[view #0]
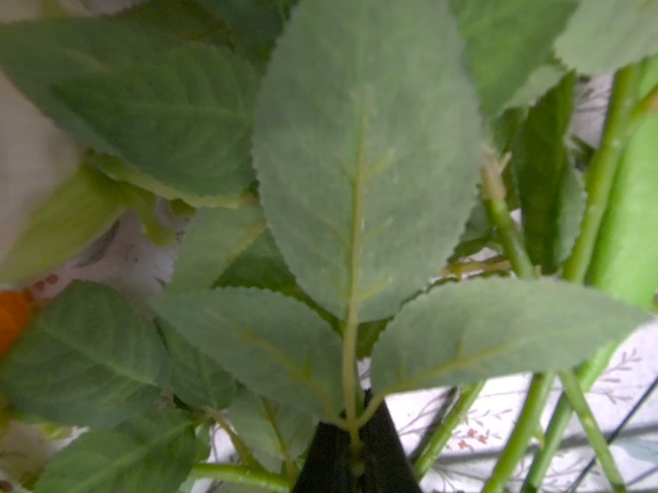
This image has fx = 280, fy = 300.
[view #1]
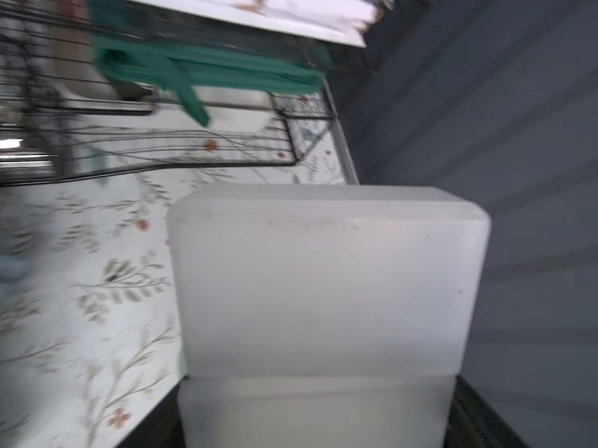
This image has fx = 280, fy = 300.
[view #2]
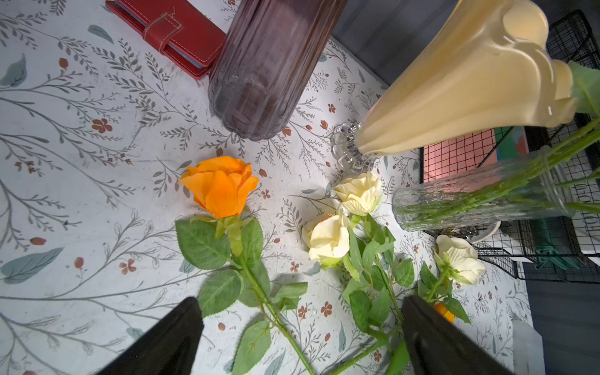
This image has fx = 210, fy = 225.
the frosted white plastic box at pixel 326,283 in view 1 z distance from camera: 5.8 cm
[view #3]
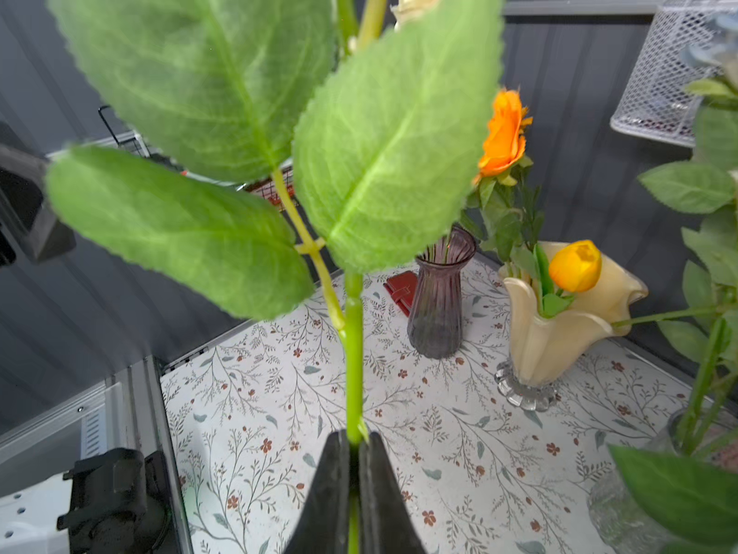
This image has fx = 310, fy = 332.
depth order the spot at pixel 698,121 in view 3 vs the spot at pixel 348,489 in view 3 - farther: the spot at pixel 698,121 in view 3
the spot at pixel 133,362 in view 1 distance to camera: 22.9 cm
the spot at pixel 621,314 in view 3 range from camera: 36.8 cm
